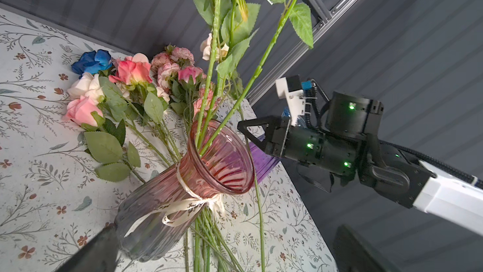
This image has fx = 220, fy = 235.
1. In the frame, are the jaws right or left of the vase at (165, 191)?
Right
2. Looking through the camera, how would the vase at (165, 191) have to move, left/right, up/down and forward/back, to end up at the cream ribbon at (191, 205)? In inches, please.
1.3 inches right, 0.4 inches down and 0.5 inches back
